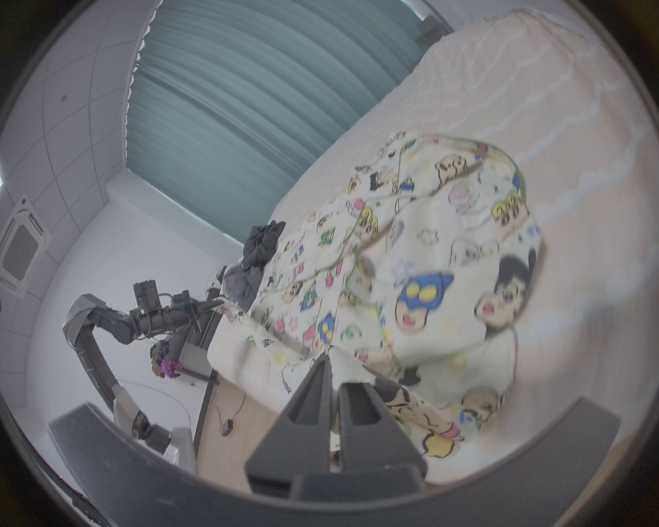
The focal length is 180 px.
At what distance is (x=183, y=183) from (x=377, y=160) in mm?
2637

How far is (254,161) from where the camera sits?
161.7 cm

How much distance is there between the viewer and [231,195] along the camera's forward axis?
1.97 metres

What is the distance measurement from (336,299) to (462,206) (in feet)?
0.58

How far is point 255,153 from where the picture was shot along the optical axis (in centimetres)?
154.5

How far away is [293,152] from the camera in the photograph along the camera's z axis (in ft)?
5.04

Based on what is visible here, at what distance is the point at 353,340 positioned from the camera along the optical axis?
160 millimetres

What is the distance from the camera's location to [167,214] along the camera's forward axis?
6.544ft

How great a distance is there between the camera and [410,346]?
118 millimetres

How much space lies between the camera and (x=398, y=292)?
143 mm

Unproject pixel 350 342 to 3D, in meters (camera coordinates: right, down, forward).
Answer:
(0.021, 0.076, 0.160)

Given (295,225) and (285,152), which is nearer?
(295,225)

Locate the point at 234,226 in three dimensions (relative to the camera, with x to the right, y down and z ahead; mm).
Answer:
(-1382, -531, 2405)

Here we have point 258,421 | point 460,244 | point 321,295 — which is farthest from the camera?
point 258,421

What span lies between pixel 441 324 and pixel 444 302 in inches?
0.57

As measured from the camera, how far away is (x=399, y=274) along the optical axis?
160 millimetres

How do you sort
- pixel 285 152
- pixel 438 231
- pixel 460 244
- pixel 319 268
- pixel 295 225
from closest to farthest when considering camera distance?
pixel 460 244, pixel 438 231, pixel 319 268, pixel 295 225, pixel 285 152

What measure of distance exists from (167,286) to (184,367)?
1100mm

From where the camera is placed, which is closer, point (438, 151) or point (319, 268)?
point (438, 151)

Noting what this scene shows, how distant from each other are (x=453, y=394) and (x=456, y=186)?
0.20 meters

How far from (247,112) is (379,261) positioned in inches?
73.95

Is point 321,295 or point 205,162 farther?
point 205,162

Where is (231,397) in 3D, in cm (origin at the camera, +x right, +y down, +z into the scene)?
(-93.4, 128.6, 131.9)
